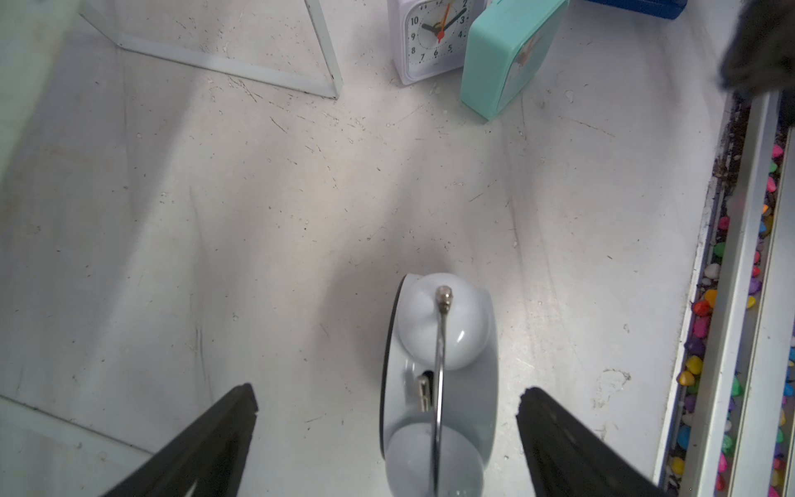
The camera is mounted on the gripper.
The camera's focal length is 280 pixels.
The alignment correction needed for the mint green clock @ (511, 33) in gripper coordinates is 3 inches to the right and 5 inches up.
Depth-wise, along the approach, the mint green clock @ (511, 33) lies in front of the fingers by 5 inches.
